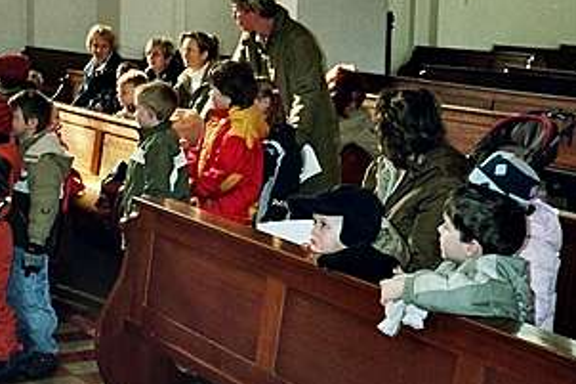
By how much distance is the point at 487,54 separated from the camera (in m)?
18.4

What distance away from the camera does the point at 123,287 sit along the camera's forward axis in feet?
17.2

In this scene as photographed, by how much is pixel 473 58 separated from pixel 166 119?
41.5 ft

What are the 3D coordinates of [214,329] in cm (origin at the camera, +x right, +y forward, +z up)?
(-27, 473, -50)

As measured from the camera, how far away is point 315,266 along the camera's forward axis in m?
4.10

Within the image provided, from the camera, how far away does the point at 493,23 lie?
20.5 metres

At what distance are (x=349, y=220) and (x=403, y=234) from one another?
445 millimetres

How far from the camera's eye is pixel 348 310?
3.99 metres

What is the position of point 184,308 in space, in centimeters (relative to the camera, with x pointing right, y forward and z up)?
(-39, 492, -44)

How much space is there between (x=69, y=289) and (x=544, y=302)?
13.6ft

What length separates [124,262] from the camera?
208 inches

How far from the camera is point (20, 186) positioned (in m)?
6.23

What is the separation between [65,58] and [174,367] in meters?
10.3

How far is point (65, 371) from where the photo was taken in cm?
634

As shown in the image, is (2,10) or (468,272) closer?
(468,272)

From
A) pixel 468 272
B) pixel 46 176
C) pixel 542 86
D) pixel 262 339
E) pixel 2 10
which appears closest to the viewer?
pixel 468 272

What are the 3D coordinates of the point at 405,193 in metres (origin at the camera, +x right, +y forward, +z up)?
(0.40, 4.53, -0.01)

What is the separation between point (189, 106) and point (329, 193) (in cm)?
439

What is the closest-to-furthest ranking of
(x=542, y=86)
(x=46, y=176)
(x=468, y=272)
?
(x=468, y=272), (x=46, y=176), (x=542, y=86)

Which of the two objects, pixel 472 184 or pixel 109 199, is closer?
pixel 472 184

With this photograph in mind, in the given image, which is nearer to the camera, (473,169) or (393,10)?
(473,169)

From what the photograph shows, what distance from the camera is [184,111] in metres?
6.89

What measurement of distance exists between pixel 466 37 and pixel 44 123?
48.2 ft
